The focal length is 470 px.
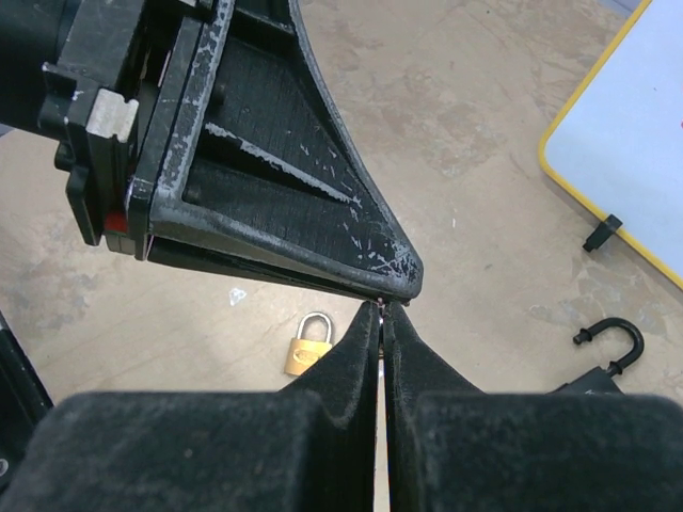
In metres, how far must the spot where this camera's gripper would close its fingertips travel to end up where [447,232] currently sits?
0.297

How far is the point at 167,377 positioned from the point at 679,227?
44.9cm

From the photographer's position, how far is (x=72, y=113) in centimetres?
8.8

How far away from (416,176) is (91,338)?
1.119 ft

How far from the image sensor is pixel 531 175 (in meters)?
0.440

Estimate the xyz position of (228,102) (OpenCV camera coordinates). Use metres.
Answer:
(-0.030, -0.041, 0.129)

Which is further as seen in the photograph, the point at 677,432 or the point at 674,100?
the point at 674,100

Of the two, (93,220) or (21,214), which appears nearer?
(93,220)

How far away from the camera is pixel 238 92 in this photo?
0.429ft

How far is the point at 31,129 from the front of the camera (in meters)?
0.125

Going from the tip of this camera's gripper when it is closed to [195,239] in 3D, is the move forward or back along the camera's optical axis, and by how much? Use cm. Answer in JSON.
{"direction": "back", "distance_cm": 3.2}

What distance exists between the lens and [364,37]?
53.5 cm

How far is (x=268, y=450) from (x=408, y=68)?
532 mm

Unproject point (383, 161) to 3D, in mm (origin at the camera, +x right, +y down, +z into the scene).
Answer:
(44, -95, 470)

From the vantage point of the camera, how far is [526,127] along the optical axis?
461 millimetres

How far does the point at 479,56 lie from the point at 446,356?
1.098 feet

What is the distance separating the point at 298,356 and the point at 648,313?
305 mm

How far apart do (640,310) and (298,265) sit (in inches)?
14.60

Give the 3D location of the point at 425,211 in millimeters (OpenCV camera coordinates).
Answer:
(81, -43, 442)

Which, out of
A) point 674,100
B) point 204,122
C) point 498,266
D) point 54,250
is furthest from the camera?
point 54,250

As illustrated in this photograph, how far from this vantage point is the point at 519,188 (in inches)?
17.18

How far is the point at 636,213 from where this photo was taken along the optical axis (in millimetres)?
367

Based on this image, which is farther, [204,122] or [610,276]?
[610,276]

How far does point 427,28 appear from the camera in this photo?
528 mm

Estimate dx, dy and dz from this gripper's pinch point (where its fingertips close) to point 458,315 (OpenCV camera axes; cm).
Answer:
(9.0, 3.4, 25.1)

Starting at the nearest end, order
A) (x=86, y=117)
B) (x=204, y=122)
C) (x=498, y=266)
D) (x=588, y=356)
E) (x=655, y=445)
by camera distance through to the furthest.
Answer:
1. (x=655, y=445)
2. (x=86, y=117)
3. (x=204, y=122)
4. (x=588, y=356)
5. (x=498, y=266)

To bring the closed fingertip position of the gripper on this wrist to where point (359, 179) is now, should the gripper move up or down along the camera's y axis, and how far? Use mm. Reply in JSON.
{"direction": "up", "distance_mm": 41}
